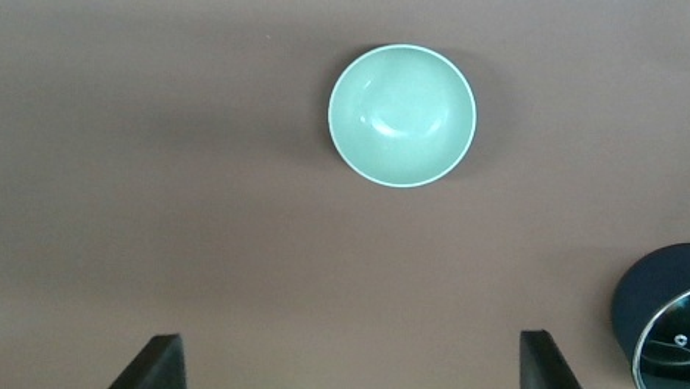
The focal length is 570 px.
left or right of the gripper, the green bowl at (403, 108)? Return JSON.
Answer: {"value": "right"}
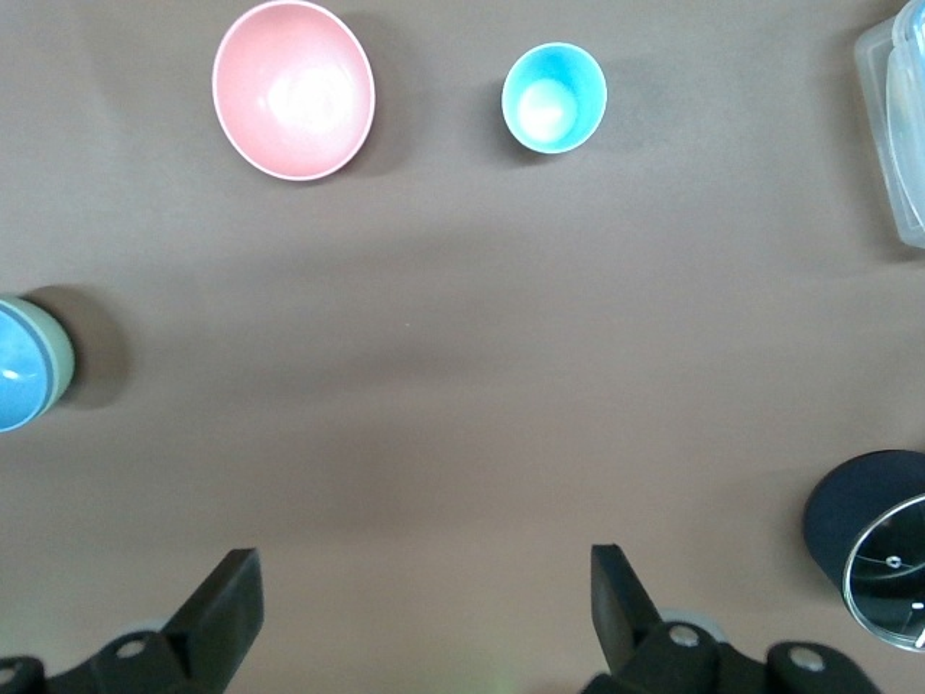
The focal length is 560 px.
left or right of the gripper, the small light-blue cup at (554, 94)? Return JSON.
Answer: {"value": "right"}
